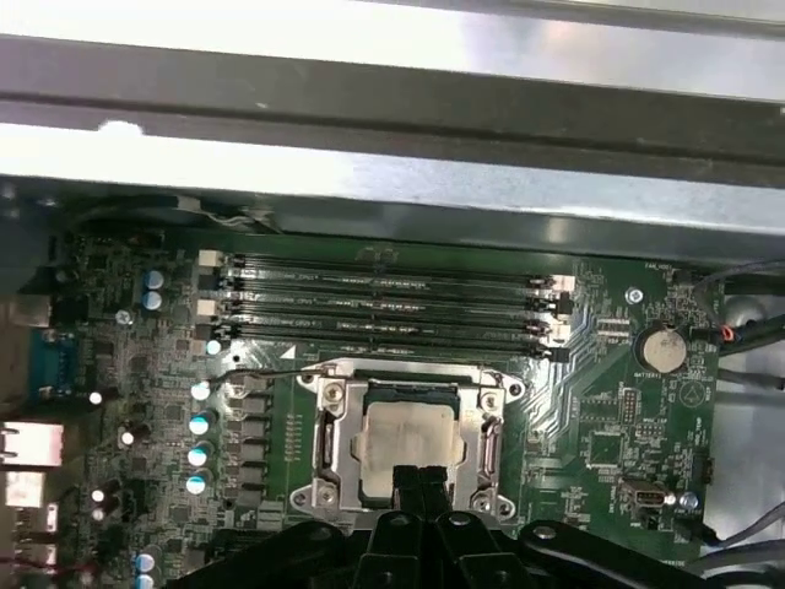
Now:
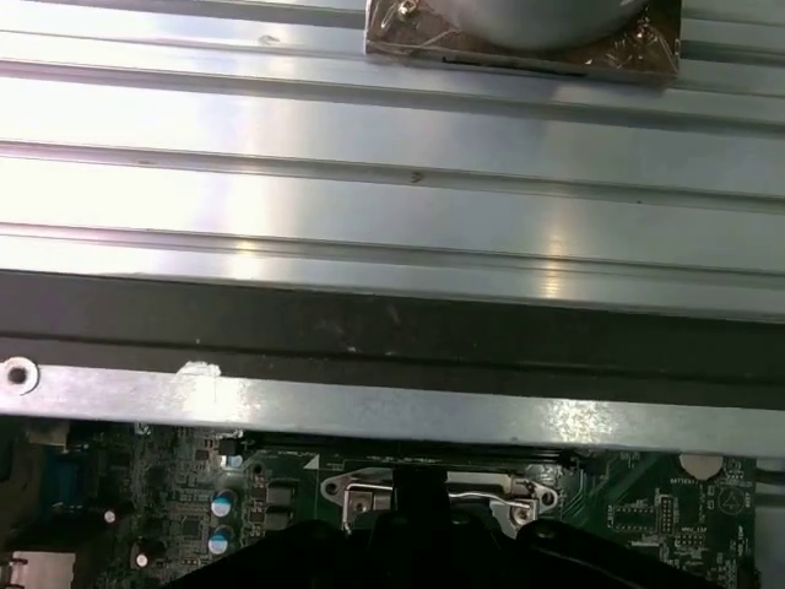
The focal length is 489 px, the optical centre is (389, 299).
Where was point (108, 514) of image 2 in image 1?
[94, 396]
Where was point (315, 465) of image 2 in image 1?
[291, 355]
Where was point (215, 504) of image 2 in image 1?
[195, 388]
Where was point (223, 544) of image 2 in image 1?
[204, 425]
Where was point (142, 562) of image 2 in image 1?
[129, 441]
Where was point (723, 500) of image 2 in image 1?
[684, 393]
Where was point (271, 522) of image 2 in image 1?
[249, 407]
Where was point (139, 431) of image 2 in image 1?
[120, 321]
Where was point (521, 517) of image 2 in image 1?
[488, 405]
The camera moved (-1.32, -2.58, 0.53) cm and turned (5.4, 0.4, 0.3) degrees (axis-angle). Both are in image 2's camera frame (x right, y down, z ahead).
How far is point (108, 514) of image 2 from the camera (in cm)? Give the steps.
Match in image 1: (94, 396)
Lens distortion: small
With the camera's turn undone = (94, 396) rotated by (-5.4, -0.4, -0.3) degrees = (83, 447)
Shift in y = 447 - 514 = -67 px
Pixels from centre = 447 - 299 = 148 px
Depth = (focal length * move down - pixels from centre * move ahead) / shift = (489 * (-2.58) - 148 * 0.53) / (-67) = (-1261.62 - 78.44) / (-67) = -1340.06 / (-67) = 20.0 cm
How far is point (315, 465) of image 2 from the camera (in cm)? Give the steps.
Match in image 1: (291, 355)
Lens distortion: small
With the camera's turn undone = (291, 355) rotated by (-5.4, -0.4, -0.3) degrees = (286, 403)
Shift in y = 403 - 465 = -62 px
Pixels from centre = 403 - 299 = 104 px
Depth = (focal length * move down - pixels from centre * move ahead) / shift = (489 * (-2.58) - 104 * 0.53) / (-62) = (-1261.62 - 55.12) / (-62) = -1316.74 / (-62) = 21.2 cm
